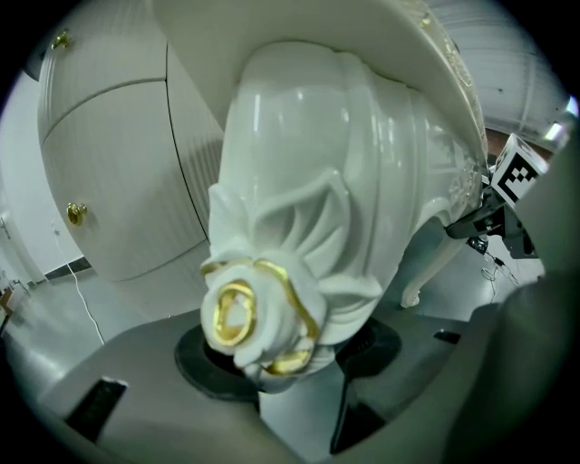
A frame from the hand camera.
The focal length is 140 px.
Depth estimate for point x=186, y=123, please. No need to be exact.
0.12 m
